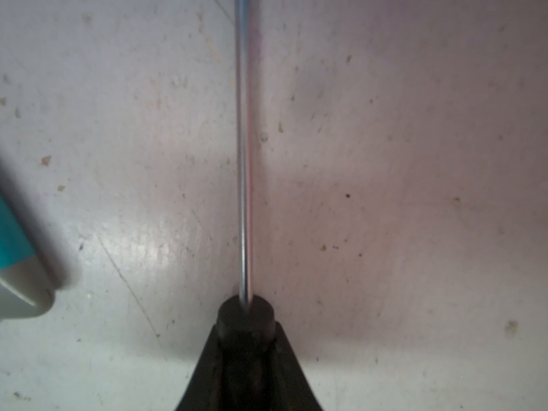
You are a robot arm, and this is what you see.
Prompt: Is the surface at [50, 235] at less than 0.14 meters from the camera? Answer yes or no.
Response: Yes.

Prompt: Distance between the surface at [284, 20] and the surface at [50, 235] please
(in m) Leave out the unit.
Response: 0.106

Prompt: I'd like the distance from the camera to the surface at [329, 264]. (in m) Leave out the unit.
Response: 0.094

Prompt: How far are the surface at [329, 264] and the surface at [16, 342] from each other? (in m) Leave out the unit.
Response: 0.133

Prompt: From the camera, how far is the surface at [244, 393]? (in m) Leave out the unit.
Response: 0.064

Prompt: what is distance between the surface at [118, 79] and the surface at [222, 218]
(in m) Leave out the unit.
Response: 0.054

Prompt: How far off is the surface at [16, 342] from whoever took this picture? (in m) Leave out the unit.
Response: 0.082

